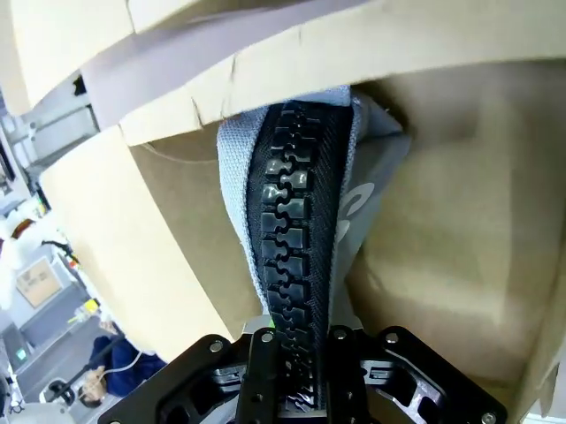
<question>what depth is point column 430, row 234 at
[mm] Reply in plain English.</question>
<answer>It's roughly 176 mm from the lens.</answer>
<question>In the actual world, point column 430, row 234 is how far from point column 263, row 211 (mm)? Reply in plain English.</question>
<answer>Around 127 mm, point to point.</answer>
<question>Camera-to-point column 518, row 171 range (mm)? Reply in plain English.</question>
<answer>Approximately 126 mm.</answer>
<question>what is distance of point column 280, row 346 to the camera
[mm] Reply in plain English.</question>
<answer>About 104 mm.</answer>
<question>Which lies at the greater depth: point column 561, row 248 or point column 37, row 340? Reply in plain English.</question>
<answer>Point column 37, row 340, it's more distant.</answer>
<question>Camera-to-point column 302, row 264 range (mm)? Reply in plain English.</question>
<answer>Depth: 90 mm.</answer>
